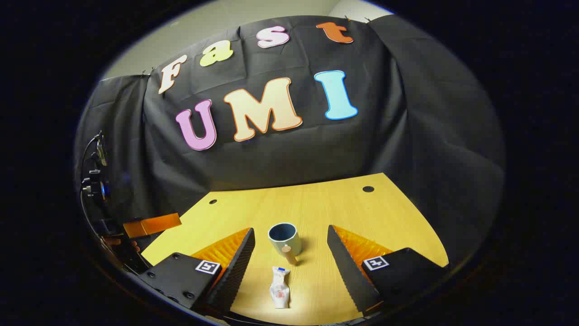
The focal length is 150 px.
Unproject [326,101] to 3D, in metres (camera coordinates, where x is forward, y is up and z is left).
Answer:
(0.630, 0.366, -0.184)

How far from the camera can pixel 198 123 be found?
687 mm

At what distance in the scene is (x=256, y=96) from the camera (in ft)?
2.095

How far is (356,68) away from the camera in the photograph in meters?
0.534

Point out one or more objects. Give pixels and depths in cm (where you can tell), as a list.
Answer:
- wooden desktop (344,213): 47.6 cm
- cup (284,239)

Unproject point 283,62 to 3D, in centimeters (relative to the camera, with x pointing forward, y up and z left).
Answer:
(56.6, 61.1, 3.1)

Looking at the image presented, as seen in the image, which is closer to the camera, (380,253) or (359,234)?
(380,253)

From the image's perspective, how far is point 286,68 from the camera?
0.580 m

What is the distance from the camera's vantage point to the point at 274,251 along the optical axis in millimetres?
374

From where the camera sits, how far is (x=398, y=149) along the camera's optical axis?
642mm

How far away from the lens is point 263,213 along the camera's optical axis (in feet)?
1.902

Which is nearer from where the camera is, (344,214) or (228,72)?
(344,214)

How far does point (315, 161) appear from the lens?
0.748 m

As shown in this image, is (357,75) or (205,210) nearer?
(357,75)

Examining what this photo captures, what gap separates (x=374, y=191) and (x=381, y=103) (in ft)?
1.705

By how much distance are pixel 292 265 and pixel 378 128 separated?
78.2 centimetres

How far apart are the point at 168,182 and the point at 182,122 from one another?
53.4 centimetres

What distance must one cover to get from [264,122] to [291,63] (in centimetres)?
39.1
